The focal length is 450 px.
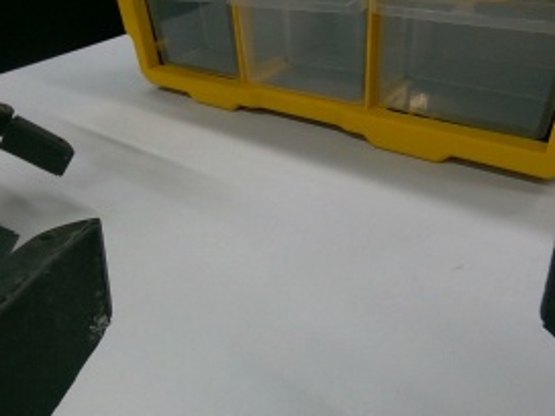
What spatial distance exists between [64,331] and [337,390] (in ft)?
0.399

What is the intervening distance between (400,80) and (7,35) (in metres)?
1.111

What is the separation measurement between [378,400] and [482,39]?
210 millimetres

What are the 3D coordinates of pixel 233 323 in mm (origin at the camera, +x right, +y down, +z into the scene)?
(-20, 52, 202)

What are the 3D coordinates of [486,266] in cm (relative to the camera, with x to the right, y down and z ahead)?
(10.2, 2.8, 21.5)

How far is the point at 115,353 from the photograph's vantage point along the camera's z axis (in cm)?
19.5

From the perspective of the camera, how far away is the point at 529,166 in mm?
261

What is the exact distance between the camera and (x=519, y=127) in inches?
10.53

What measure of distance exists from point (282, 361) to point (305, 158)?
17.0cm

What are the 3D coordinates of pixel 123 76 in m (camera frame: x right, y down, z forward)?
(-0.179, -0.154, 0.518)

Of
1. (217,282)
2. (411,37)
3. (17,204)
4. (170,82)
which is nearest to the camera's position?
(217,282)

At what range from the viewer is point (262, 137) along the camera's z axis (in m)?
0.353

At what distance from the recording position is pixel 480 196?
26.1 centimetres

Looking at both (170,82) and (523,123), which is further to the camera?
(170,82)

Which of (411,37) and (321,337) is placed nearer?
(321,337)

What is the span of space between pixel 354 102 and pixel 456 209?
0.118 meters

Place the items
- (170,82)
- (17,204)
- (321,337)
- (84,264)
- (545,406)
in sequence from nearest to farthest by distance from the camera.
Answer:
(84,264), (545,406), (321,337), (17,204), (170,82)

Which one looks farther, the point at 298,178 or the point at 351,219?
the point at 298,178

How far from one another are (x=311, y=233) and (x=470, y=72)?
141 mm

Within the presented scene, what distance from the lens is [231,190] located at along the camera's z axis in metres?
0.294

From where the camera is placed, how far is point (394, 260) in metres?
0.225

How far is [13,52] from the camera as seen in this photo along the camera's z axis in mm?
1085

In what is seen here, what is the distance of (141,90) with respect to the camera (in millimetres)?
473
